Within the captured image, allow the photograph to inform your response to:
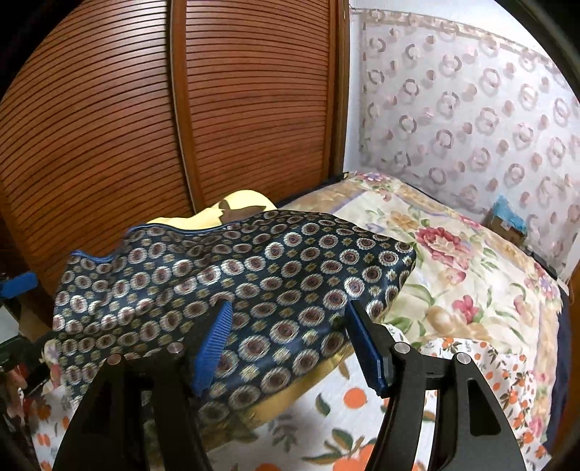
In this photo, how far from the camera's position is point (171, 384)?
0.052m

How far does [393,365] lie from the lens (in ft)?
0.213

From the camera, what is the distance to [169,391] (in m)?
0.049
